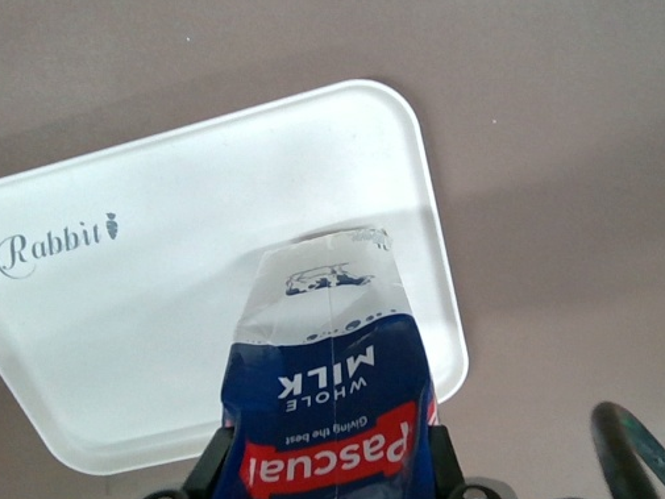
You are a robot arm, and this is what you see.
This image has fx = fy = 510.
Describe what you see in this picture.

A gripper is holding a blue and white Pascual whole milk carton over a white tray with the word "Rabbit" on it, on a plain brownish surface.

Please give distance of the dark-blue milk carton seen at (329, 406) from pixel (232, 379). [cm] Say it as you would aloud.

Four centimetres.

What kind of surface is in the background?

A plain, brownish-grey surface

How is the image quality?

The picture is a little grainy and soft, but the main objects are clear.

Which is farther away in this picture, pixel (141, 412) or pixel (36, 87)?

Pixel (141, 412).

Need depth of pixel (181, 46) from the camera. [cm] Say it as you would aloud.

Twenty-eight centimetres.

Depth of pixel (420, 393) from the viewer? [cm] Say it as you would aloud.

Fifteen centimetres.

